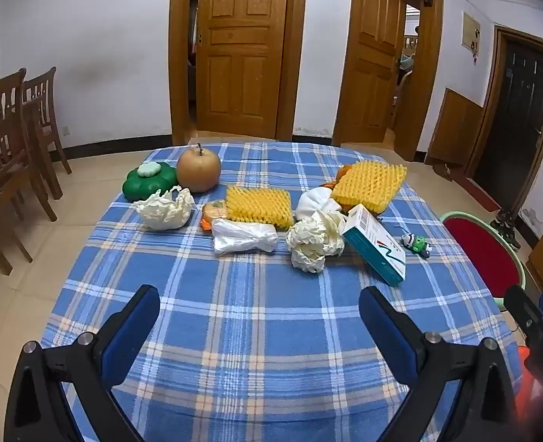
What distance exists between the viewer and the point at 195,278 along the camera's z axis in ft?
0.73

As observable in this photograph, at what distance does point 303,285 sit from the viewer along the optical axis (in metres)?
0.23

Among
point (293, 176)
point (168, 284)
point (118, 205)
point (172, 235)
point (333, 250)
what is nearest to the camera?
point (168, 284)

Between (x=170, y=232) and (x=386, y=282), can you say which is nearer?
(x=386, y=282)

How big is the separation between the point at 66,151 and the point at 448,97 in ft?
12.42

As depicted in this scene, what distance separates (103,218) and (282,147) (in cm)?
37.1

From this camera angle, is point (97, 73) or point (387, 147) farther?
point (387, 147)

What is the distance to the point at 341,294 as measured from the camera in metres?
0.22

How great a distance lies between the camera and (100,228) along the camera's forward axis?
0.26 metres

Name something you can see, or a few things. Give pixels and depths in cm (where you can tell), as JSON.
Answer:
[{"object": "scrunched white plastic bag", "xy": [245, 237], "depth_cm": 24.8}, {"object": "blue plaid-clothed table", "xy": [264, 330], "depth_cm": 18.9}, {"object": "crumpled white paper ball", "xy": [165, 210], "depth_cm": 24.6}, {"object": "brown round pear", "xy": [199, 171], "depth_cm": 31.1}, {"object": "green pumpkin-shaped lidded container", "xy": [150, 183], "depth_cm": 30.9}, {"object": "yellow foam fruit net", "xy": [258, 204]}]

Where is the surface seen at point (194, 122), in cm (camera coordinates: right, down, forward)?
(-76.8, -99.2, 216.2)

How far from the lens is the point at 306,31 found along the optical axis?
1315 millimetres

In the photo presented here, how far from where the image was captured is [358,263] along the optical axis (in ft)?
0.85

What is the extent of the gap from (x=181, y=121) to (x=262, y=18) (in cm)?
111.3

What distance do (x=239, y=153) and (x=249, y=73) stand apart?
1.70 metres

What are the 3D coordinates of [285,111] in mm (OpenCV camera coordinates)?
(120, -868, 1746)

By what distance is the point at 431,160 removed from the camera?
212.7 centimetres

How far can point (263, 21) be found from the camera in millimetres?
1429
